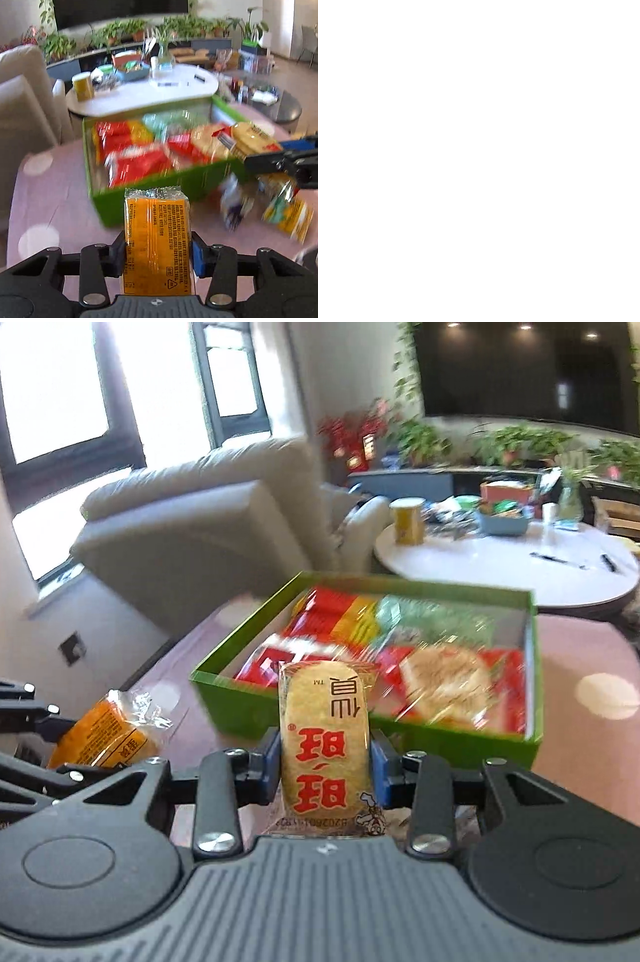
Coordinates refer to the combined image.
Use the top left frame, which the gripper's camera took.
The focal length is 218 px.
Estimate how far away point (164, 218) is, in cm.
13.4
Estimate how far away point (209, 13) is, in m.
2.103
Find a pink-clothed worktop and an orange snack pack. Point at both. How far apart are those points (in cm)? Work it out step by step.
Pink-clothed worktop: pixel (55, 194), depth ≈ 34.4 cm
Orange snack pack: pixel (157, 243), depth ≈ 12.9 cm
Difference across the image ≈ 17.4 cm
Depth difference = 34.4 - 12.9 = 21.5 cm
Total distance = √(difference across the image² + depth difference²) = √(17.4² + 21.5²) = 27.7 cm
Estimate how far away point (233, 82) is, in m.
1.001
